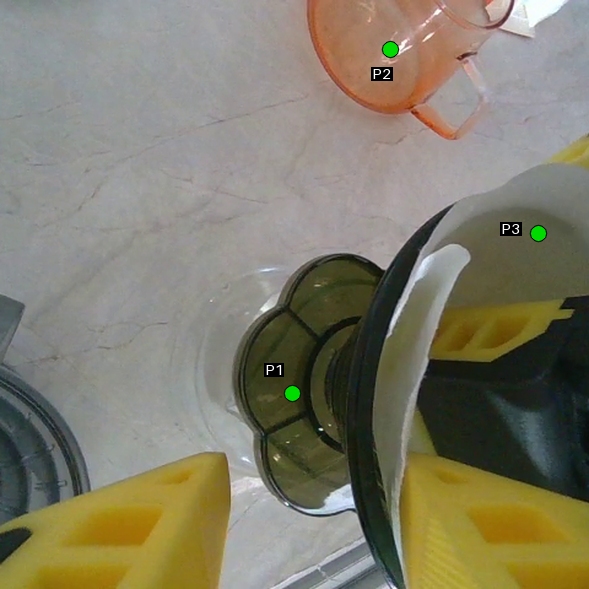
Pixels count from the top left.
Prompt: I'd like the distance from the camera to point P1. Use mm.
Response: About 162 mm.

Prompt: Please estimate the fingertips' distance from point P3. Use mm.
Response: About 81 mm.

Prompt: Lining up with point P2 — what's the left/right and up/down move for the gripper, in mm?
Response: Right 55 mm and up 80 mm.

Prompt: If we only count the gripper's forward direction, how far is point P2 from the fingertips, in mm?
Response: About 297 mm.

